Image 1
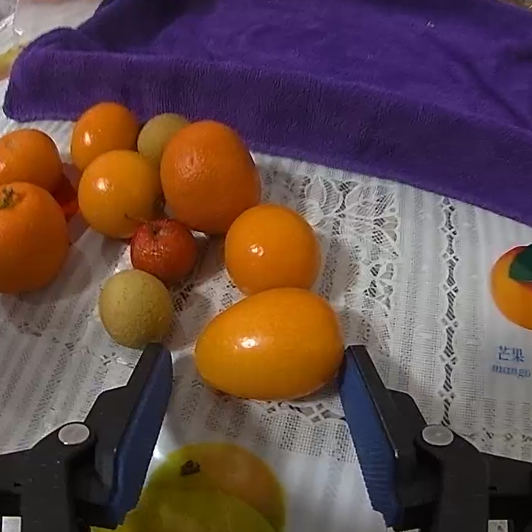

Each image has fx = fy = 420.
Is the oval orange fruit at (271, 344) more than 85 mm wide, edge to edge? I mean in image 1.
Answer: nope
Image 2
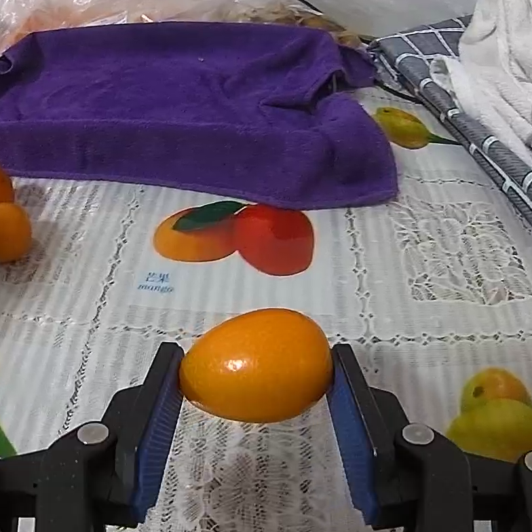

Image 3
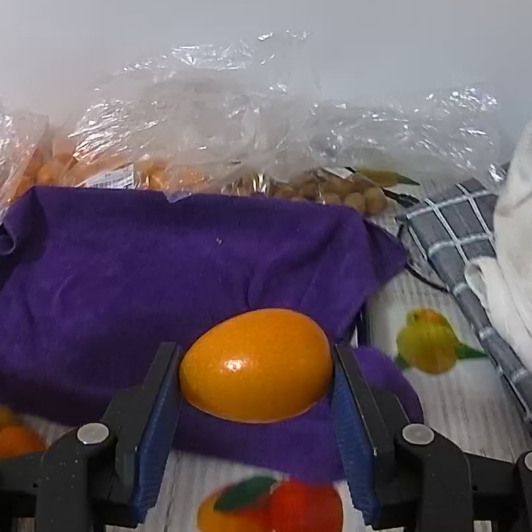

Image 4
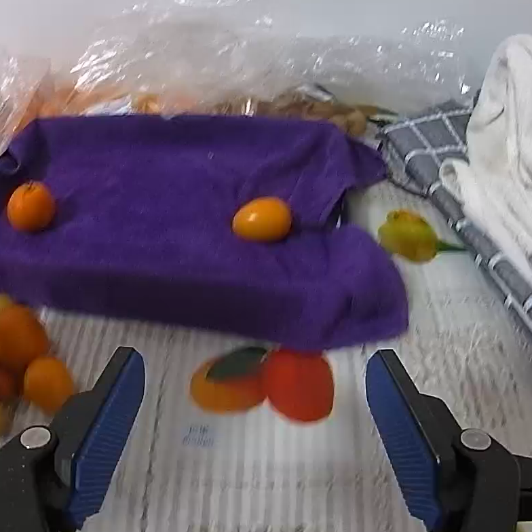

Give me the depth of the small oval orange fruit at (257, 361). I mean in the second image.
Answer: Close to 99 mm.
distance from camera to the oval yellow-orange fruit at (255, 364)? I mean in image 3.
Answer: The camera is 100 mm from the oval yellow-orange fruit at (255, 364).
